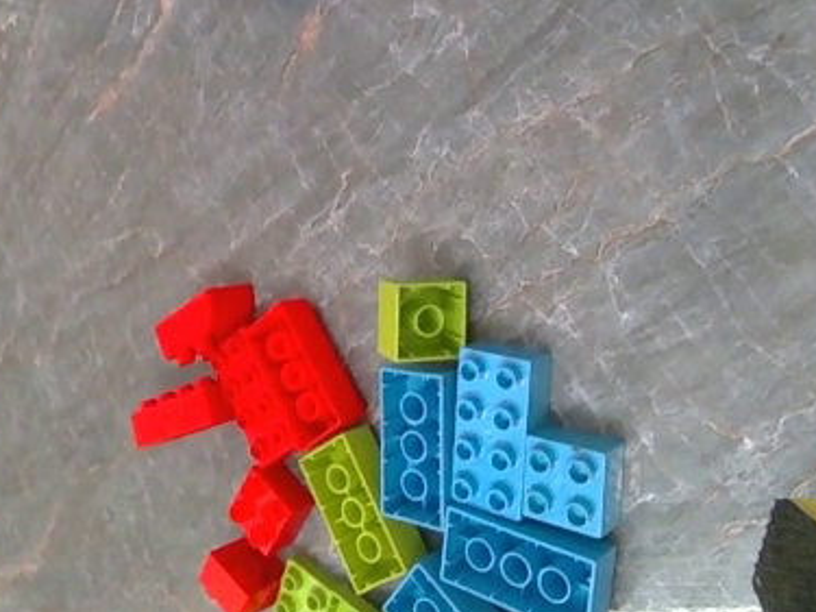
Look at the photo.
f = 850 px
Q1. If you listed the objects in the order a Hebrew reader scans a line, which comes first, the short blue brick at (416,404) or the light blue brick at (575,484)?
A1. The light blue brick

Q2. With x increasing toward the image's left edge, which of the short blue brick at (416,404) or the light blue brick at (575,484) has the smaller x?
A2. The light blue brick

